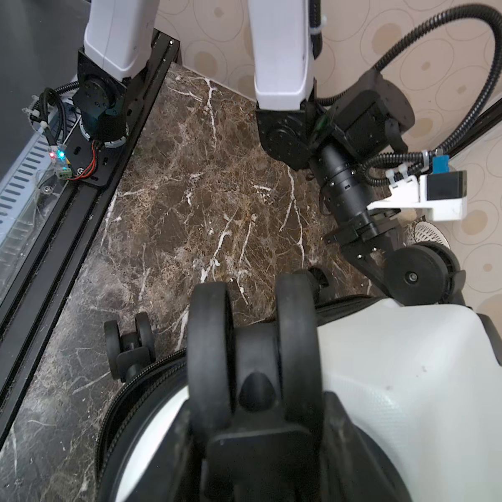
What's the grasp width for the round black wheel at column 211, row 344? In cm, please. Roughly is fine.
1
What distance separates the round black wheel at column 211, row 344 from the camera? In cm, please. Roughly is fine.
7
